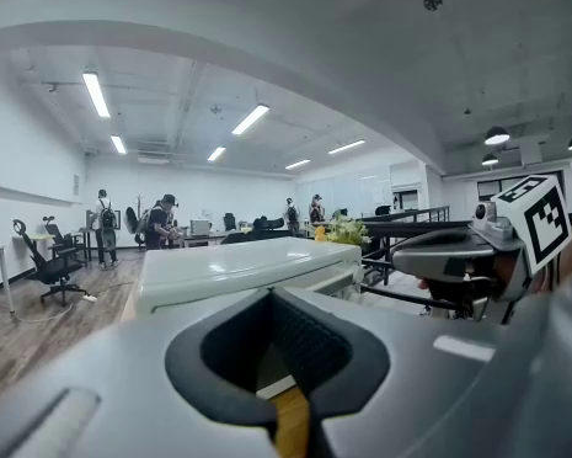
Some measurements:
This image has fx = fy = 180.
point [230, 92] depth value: 3.02 metres
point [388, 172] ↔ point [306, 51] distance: 5.21 metres
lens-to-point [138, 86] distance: 2.15 metres
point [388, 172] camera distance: 5.36 metres
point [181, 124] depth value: 3.87 metres
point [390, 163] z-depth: 5.35 metres
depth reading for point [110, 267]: 3.09 metres
